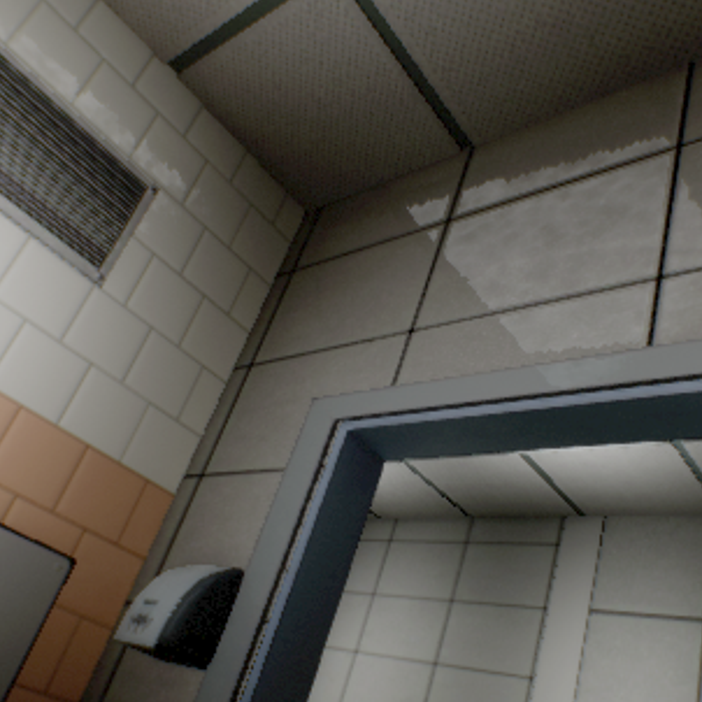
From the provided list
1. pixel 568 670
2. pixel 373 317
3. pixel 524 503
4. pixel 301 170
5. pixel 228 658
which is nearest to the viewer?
pixel 228 658

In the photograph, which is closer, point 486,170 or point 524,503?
point 486,170

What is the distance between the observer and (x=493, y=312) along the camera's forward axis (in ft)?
7.22

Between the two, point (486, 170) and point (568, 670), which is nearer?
point (486, 170)

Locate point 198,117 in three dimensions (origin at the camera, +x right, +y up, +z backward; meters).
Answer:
(-0.60, 0.92, -3.12)

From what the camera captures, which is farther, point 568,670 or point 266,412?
point 568,670

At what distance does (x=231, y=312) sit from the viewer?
3.08 meters

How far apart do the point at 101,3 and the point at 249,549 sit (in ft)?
6.71

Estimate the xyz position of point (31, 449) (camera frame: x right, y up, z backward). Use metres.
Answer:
(-1.00, -0.32, -2.42)

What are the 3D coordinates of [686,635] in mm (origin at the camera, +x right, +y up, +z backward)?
(2067, -1752, -4303)

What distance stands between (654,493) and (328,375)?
9.88 ft

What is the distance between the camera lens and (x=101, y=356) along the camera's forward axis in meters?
2.64

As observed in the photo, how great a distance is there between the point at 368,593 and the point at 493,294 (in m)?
4.52

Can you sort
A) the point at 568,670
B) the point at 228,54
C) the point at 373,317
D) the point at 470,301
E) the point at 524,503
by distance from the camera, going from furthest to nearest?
1. the point at 524,503
2. the point at 568,670
3. the point at 228,54
4. the point at 373,317
5. the point at 470,301

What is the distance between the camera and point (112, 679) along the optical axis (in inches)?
91.9

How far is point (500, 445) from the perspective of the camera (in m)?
2.09

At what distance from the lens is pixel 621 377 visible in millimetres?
1726

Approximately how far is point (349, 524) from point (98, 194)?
1.46 m

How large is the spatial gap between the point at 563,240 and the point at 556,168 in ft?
1.17

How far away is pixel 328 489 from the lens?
2228mm

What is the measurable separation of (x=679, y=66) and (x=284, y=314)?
1641 millimetres

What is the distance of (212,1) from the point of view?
2.73 metres

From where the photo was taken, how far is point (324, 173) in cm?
323
